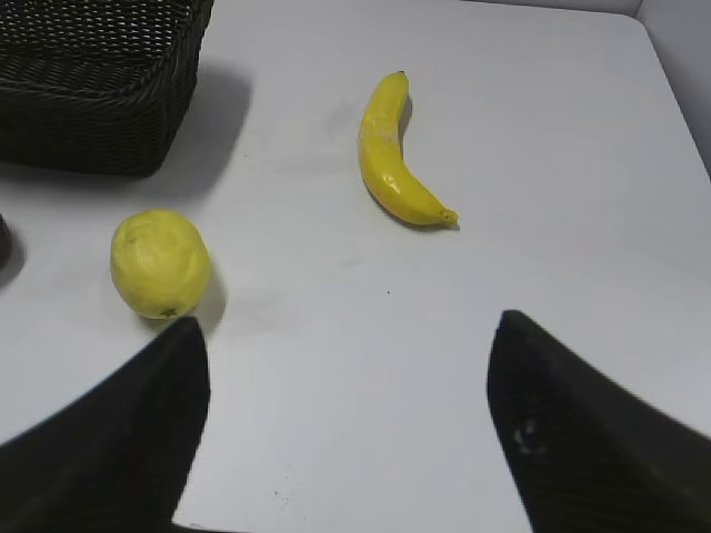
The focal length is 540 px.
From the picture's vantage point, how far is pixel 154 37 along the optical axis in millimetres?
489

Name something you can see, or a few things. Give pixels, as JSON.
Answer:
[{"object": "banana", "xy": [391, 156]}]

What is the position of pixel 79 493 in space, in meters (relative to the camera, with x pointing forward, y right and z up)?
(0.066, -0.033, -0.030)

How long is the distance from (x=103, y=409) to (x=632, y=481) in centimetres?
7.3

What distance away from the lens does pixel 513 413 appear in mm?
108

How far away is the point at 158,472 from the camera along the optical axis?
92mm

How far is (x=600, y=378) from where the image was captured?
0.090 metres

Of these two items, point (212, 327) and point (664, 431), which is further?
point (212, 327)

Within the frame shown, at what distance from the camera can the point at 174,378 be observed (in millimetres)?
99

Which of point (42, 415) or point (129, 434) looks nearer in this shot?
point (129, 434)

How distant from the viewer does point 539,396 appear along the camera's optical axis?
3.75 inches

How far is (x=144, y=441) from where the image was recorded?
0.087m

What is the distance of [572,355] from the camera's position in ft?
0.321

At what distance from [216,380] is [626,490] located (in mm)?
309

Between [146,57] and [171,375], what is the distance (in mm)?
475

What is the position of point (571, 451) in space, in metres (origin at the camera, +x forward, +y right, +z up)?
(0.083, 0.032, -0.031)

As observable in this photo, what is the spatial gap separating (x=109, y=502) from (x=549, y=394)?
2.69 inches

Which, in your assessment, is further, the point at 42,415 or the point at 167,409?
the point at 42,415
